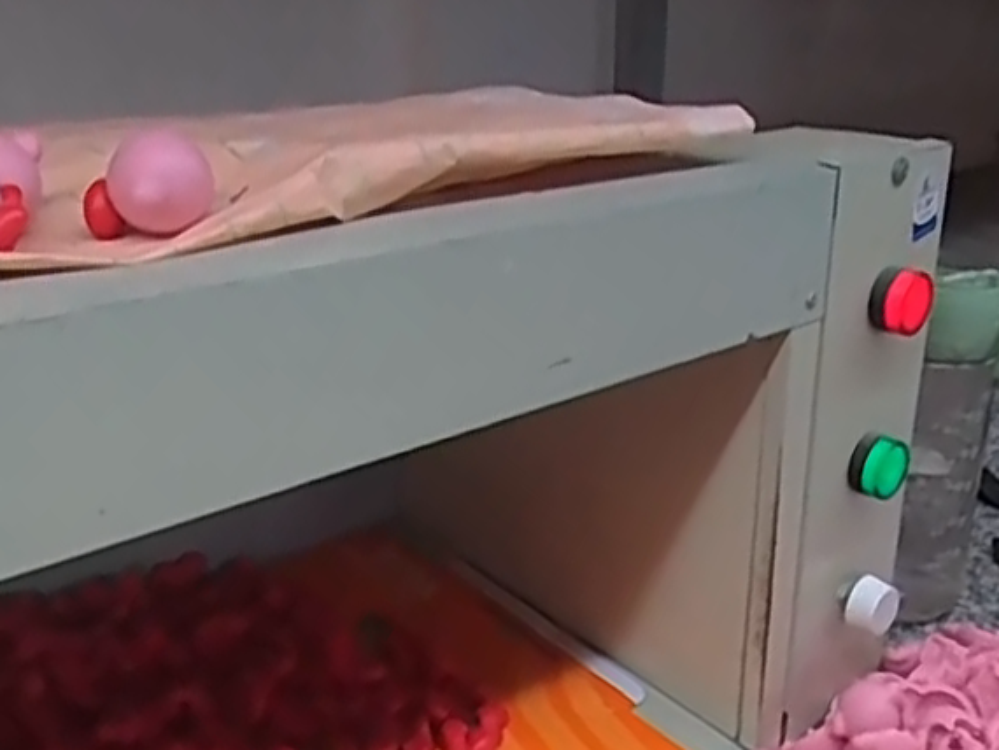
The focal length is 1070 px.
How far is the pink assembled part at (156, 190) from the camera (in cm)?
30.6
